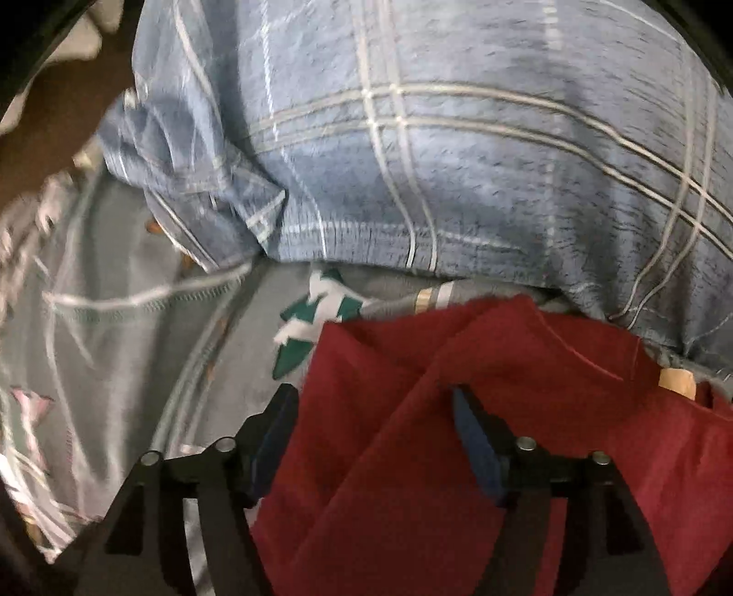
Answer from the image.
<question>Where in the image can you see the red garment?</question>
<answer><412, 436></answer>
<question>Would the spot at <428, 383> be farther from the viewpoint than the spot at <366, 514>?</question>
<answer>yes</answer>
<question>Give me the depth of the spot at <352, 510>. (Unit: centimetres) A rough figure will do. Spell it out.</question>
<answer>nine centimetres</answer>
